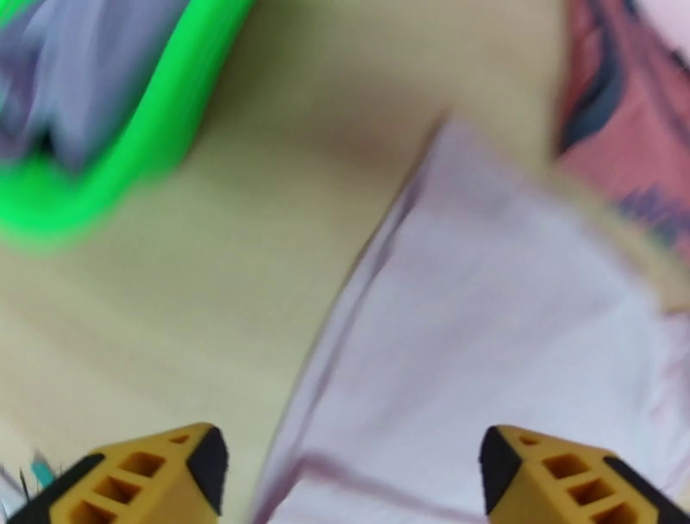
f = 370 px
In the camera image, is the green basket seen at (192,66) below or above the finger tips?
Above
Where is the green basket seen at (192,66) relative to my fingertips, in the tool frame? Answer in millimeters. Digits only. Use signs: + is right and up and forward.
-57, 100, 65
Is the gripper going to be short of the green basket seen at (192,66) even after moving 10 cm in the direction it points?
No
